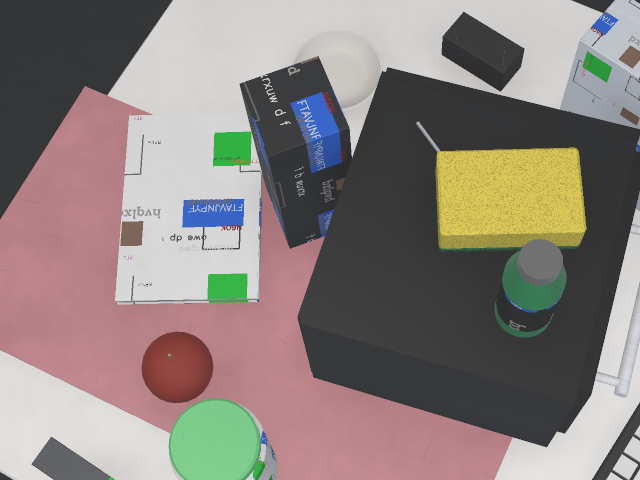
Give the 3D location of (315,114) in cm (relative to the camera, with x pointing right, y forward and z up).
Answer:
(-0.4, 89.1, 10.2)

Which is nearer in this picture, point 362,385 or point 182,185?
point 362,385

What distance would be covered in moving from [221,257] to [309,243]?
0.284ft

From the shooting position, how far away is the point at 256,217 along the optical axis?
1068mm

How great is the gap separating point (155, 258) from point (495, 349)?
1.211ft

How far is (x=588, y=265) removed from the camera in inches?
34.16

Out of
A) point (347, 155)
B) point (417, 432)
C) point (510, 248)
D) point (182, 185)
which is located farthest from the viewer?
point (182, 185)

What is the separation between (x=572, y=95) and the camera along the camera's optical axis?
983 mm

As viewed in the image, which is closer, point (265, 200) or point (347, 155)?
point (347, 155)

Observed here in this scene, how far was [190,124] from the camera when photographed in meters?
1.111

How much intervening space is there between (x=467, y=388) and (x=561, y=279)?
152 millimetres

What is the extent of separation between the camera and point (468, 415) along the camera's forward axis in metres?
0.961

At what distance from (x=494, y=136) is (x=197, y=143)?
32.8cm

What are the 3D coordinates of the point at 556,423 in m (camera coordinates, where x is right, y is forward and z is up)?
(0.193, 0.894, -0.150)

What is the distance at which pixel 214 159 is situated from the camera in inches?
43.10

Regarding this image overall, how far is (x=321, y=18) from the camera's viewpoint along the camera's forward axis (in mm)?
1167

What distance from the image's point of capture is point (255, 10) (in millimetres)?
1176
